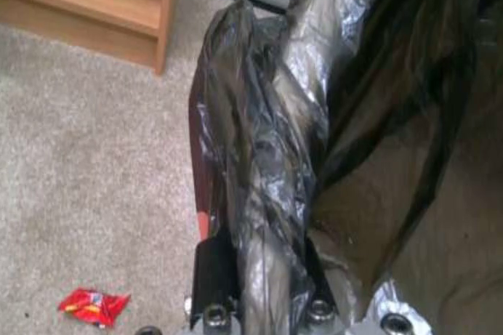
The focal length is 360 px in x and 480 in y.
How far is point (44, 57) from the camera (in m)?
0.644
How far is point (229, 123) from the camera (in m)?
0.133
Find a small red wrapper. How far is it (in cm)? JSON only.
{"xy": [94, 306], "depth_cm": 43.3}
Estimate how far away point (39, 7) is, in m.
0.638
